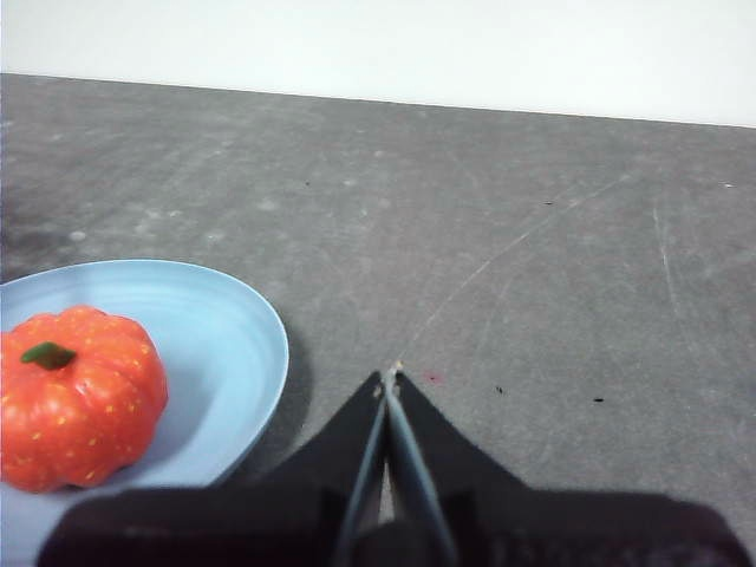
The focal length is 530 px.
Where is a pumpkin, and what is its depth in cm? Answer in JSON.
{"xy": [78, 396], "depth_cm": 20.3}
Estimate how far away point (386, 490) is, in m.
0.234
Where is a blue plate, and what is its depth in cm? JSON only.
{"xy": [242, 341], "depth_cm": 30.3}
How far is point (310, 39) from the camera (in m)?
0.704
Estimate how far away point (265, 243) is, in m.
0.407
